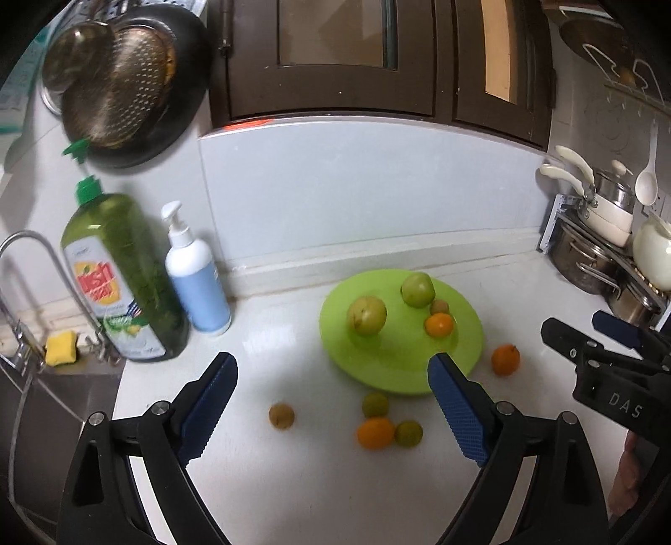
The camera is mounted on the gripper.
<question>checking depth order, the point at [360, 105] or the point at [275, 394] nearer the camera?</question>
<answer>The point at [275, 394] sits closer.</answer>
<question>Which one is deeper in the image, the point at [453, 457] or the point at [341, 193]?</question>
<answer>The point at [341, 193], it's more distant.</answer>
<question>So which is further, the point at [318, 491] or the point at [534, 383]?</question>
<answer>That would be the point at [534, 383].</answer>
<question>From the camera's point of view, is the point at [377, 188] more than 6.3 inches away? Return a boolean.</question>
<answer>true</answer>
